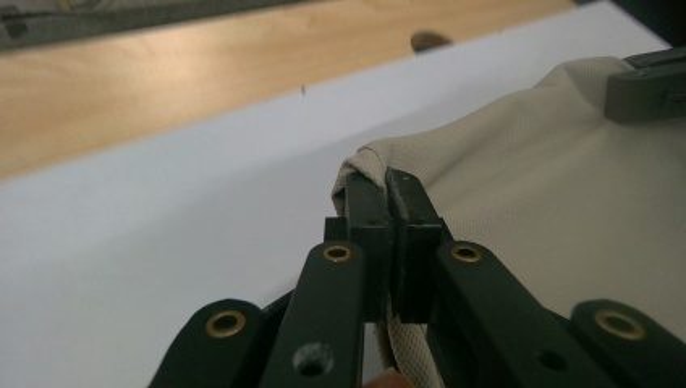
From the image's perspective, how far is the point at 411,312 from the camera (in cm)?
8.3

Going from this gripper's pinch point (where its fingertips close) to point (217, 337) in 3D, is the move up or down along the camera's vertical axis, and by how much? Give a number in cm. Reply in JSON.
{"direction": "down", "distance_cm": 2.1}

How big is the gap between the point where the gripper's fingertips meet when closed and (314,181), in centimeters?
7.5

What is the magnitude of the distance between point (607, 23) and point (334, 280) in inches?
17.53

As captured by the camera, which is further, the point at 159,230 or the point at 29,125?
the point at 29,125

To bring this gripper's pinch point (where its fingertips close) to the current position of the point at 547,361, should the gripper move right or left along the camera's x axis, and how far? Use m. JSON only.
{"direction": "right", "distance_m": 0.019}

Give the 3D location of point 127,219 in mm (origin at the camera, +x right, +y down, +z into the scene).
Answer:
(-93, 11, 150)

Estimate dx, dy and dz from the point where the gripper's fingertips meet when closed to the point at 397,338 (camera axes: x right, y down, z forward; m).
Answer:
(0.004, 0.035, -0.022)

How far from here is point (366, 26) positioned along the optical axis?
298 millimetres

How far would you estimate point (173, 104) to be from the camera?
0.21 metres

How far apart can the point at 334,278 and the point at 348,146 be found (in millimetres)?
140

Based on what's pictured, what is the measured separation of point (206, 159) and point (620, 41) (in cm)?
40.5

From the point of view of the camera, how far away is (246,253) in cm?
15.5

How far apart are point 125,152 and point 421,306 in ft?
0.51

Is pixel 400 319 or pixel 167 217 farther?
pixel 167 217

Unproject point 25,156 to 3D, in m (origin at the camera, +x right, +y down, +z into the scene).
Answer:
(-0.159, -0.019, 0.174)

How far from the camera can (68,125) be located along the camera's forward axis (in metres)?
0.19

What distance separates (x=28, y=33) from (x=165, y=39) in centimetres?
123.9

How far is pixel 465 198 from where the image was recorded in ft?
0.49

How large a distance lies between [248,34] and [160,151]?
5.19 inches

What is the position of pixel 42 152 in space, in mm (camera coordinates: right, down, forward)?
(-153, -21, 177)

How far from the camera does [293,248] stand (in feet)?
0.53

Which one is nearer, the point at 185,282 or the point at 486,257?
the point at 486,257

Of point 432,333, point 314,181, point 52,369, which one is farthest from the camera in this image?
point 314,181

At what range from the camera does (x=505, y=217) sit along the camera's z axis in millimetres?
150

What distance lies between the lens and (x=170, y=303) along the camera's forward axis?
0.452 ft

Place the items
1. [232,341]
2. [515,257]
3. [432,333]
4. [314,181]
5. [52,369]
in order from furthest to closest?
[314,181] > [515,257] > [52,369] > [432,333] > [232,341]
